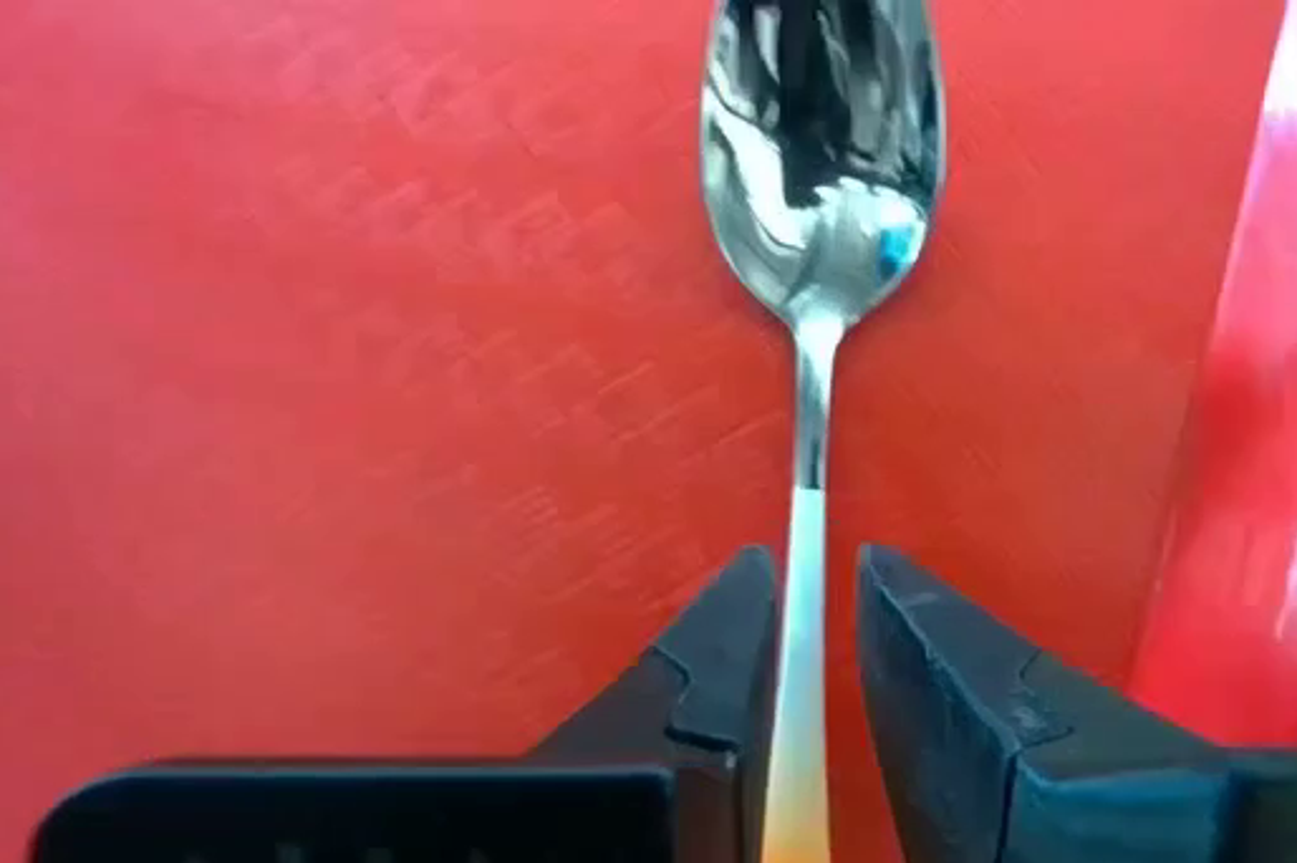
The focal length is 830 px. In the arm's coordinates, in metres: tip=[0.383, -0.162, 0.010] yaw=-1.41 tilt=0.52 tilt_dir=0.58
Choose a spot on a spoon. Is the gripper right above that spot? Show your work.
Spoon: at (823, 102)
Going straight down, the gripper lands at: (841, 597)
Gap right in the image ≈ 0.000 m
Gap up in the image ≈ 0.067 m
Image right, in the arm's axes = (cos(yaw), sin(yaw)) = (cos(-1.41), sin(-1.41)) = (0.160, -0.987)
Image up, in the arm's axes = (-sin(yaw), cos(yaw)) = (0.987, 0.160)
Move = gap right × image right + gap up × image up = 0.000 × (0.160, -0.987) + 0.067 × (0.987, 0.160) = (0.066, 0.011) m
Goal = tip + move = (0.383, -0.162) + (0.066, 0.011) = (0.449, -0.151) m
Length of the move = √(0.066² + 0.011²) = 0.067 m
Lined up (within 0.02 m)? 0.067 ≥ 0.02, so no
